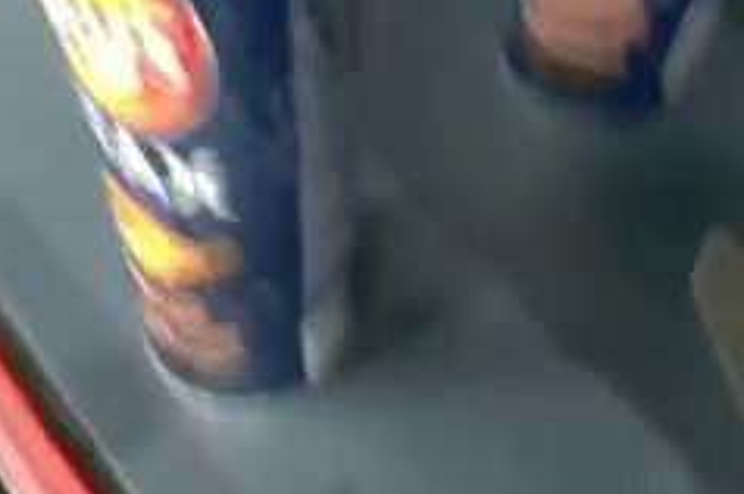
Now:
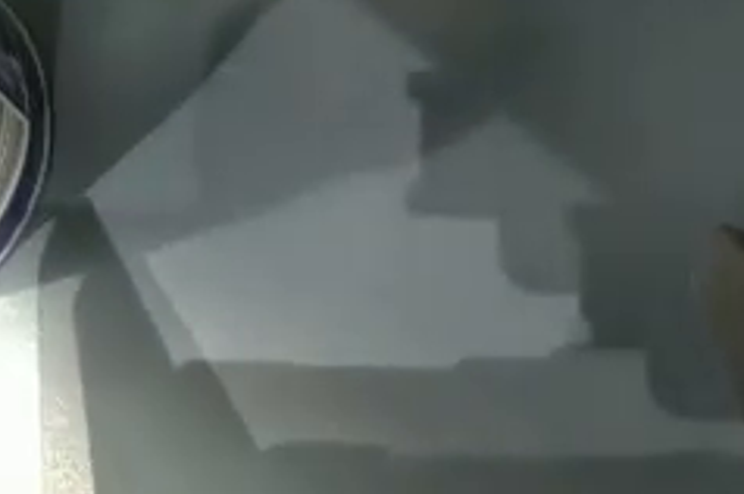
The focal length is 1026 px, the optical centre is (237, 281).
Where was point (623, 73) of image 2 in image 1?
[661, 346]
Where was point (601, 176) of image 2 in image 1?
[643, 397]
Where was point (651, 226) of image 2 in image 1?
[670, 428]
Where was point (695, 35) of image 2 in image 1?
[703, 333]
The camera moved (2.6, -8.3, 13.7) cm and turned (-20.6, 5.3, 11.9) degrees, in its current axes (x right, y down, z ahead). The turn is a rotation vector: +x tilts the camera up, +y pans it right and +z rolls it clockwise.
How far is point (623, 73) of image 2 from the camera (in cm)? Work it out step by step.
Same point in image 1: (661, 346)
Lens distortion: small
Corrected for the turn = (661, 346) rotated by (20.6, -5.3, -11.9) degrees = (539, -109)
Parallax in y = -109 − 73 = -182 px
Pixels from centre = -109 − 281 = -390 px
Depth = (focal length × move down − pixels from centre × move ahead) / parallax = (1026 × (-8.3) − (-390) × 13.7) / (-182) = (-8515.8 − (-5343)) / (-182) = -3172.8 / (-182) = 17.4 cm
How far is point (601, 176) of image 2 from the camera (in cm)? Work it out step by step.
Same point in image 1: (643, 397)
Lens distortion: small
Corrected for the turn = (643, 397) rotated by (20.6, -5.3, -11.9) degrees = (526, -52)
Parallax in y = -52 − 176 = -228 px
Pixels from centre = -52 − 281 = -333 px
Depth = (focal length × move down − pixels from centre × move ahead) / parallax = (1026 × (-8.3) − (-333) × 13.7) / (-228) = (-8515.8 − (-4562.1)) / (-228) = -3953.7 / (-228) = 17.3 cm
